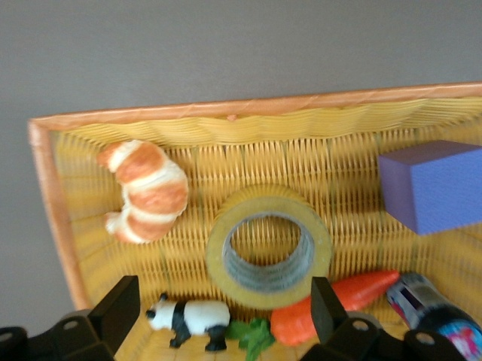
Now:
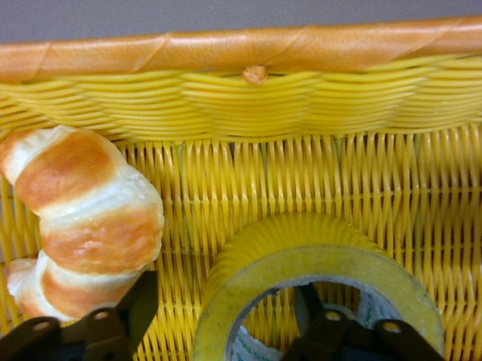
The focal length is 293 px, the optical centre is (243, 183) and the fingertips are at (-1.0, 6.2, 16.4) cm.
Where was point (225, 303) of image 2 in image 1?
[222, 226]
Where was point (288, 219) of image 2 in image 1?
[257, 187]
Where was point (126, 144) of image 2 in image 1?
[165, 147]
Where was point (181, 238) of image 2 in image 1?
[196, 200]
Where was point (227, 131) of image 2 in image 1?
[221, 139]
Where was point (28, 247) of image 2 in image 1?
[112, 206]
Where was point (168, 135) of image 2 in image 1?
[188, 142]
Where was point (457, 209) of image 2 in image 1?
[353, 181]
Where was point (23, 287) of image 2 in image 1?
[116, 225]
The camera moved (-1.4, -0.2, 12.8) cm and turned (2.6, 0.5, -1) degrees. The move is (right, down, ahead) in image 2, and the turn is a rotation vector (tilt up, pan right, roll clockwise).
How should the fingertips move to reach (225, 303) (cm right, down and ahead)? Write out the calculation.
Match in image 1: (222, 226)
Lens distortion: small
Without the rotation = (222, 226) rotated by (-2.6, -0.5, 1) degrees = (218, 239)
Parallax in y = 239 - 303 = -64 px
Pixels from centre = 239 - 183 = 56 px
Depth = (focal length * move down - pixels from centre * move ahead) / parallax = (293 * (-0.2) - 56 * 12.8) / (-64) = (-58.6 - 716.8) / (-64) = -775.4 / (-64) = 12.1 cm
Right of the camera = (x - centre x) * depth / focal length = (225 - 243) * 12.1 / 293 = -0.7 cm
Down from the camera = (y - centre y) * depth / focal length = (303 - 183) * 12.1 / 293 = 5.0 cm
Offset = (right, down, depth) - fingertips = (-0.7, 5.0, 12.1) - (-1.0, 6.2, 16.4) = (0.3, -1.2, -4.3) cm
Is that point where the fingertips would close? maybe
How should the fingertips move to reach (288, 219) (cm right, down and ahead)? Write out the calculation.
Match in image 1: (257, 187)
Lens distortion: small
Without the rotation = (257, 187) rotated by (-2.6, -0.5, 1) degrees = (254, 201)
Parallax in x = 254 - 288 = -34 px
Pixels from centre = 254 - 243 = 11 px
Depth = (focal length * move right - pixels from centre * move ahead) / parallax = (293 * (-1.4) - 11 * 12.8) / (-34) = (-410.2 - 140.8) / (-34) = -551 / (-34) = 16.2 cm
Right of the camera = (x - centre x) * depth / focal length = (288 - 243) * 16.2 / 293 = 2.5 cm
Down from the camera = (y - centre y) * depth / focal length = (219 - 183) * 16.2 / 293 = 2.0 cm
Offset = (right, down, depth) - fingertips = (2.5, 2.0, 16.2) - (-1.0, 6.2, 16.4) = (3.5, -4.2, -0.2) cm
Is that point where the fingertips would close? no
